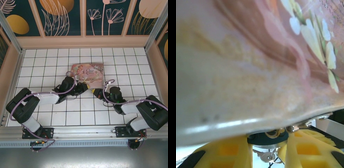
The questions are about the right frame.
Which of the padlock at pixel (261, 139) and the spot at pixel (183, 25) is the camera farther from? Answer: It would be the padlock at pixel (261, 139).
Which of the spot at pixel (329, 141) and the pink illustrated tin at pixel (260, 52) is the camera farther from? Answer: It would be the spot at pixel (329, 141).
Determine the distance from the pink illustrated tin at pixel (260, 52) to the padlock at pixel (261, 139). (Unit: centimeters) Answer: Roughly 4.7 centimeters in a straight line.
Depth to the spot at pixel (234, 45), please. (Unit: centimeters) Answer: The camera is 6.4 centimeters from the spot at pixel (234, 45).
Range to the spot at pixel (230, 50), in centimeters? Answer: Roughly 6.3 centimeters.
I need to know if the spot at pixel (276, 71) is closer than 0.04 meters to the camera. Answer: No.
